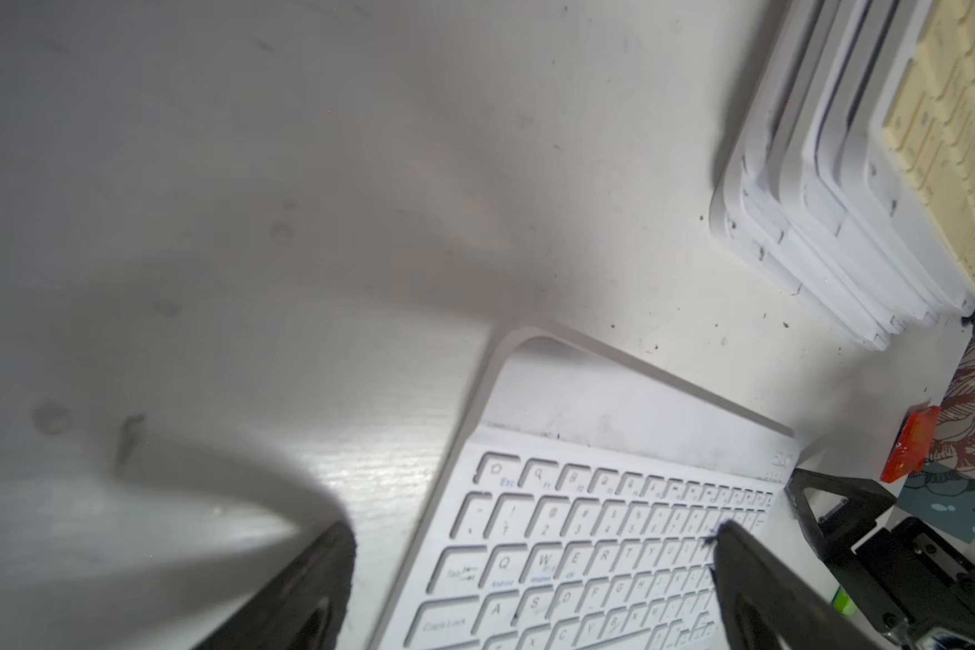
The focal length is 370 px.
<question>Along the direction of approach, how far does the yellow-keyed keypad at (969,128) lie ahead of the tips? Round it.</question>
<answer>about 10 cm</answer>
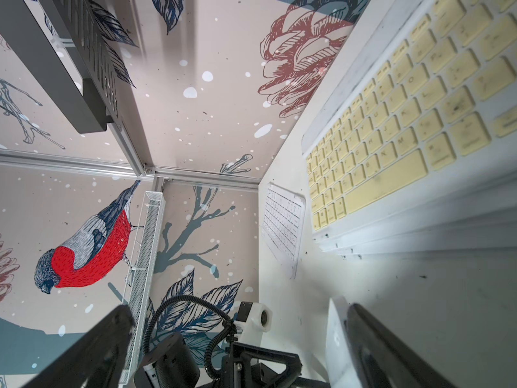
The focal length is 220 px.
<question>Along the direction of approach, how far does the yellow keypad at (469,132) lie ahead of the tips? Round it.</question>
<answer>about 6 cm</answer>
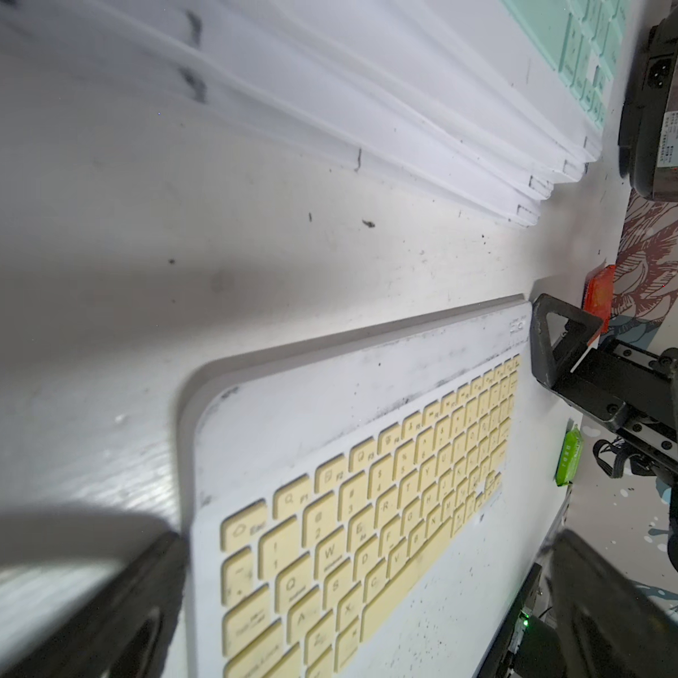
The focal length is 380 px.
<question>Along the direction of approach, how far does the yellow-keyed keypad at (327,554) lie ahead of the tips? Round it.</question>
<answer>about 3 cm</answer>
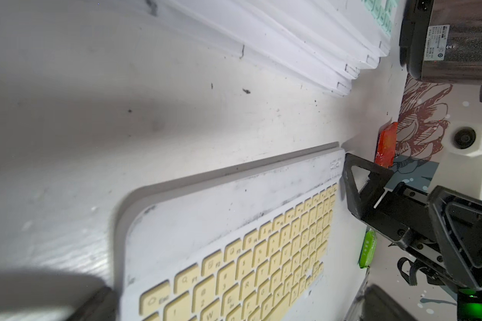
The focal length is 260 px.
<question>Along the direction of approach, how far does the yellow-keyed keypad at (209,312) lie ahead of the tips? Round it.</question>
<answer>about 2 cm</answer>
